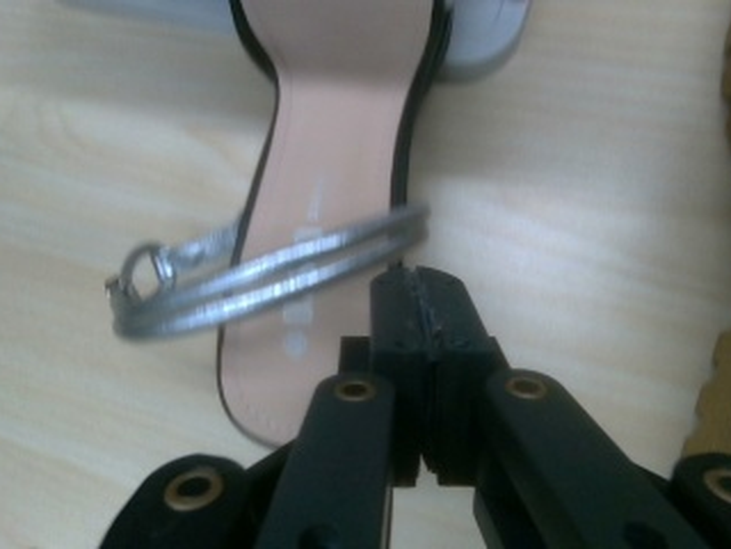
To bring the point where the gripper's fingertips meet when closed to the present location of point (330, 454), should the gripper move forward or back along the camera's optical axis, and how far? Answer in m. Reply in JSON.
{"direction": "back", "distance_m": 0.055}

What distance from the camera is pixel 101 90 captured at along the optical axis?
0.23 meters

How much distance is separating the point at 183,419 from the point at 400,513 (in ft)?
0.30

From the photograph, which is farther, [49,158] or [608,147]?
[49,158]

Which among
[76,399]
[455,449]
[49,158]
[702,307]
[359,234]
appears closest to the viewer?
[455,449]

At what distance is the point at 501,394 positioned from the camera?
0.07 meters

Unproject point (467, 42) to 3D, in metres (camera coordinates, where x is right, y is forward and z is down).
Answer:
(0.038, 0.183, -0.086)

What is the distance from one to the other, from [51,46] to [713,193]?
0.961 ft

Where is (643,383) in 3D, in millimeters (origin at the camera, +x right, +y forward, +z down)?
(93, 165, 36)

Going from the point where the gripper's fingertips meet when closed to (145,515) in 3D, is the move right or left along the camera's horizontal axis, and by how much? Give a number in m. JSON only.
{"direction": "left", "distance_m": 0.033}

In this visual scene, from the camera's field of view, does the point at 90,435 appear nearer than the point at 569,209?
No

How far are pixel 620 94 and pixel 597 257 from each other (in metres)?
0.06

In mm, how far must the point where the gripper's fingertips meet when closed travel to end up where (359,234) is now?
37

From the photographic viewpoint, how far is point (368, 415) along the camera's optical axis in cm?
6.5

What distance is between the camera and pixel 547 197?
0.18 m

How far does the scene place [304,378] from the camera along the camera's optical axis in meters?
0.15

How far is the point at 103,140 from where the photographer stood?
0.23m

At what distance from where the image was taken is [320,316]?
0.488 ft

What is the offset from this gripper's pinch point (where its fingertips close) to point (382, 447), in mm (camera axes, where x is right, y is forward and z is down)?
(-7, -53, 14)

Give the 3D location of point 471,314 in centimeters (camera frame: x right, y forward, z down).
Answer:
(1.9, 8.7, 0.7)

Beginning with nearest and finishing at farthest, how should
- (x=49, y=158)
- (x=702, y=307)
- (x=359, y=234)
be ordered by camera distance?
1. (x=359, y=234)
2. (x=702, y=307)
3. (x=49, y=158)

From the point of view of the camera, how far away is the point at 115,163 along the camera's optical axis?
0.22 m

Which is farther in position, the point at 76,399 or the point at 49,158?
the point at 49,158

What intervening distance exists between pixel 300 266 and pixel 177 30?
0.504 feet

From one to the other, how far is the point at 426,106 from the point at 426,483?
0.463ft

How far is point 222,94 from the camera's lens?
8.48 inches

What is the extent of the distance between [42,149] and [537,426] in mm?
255
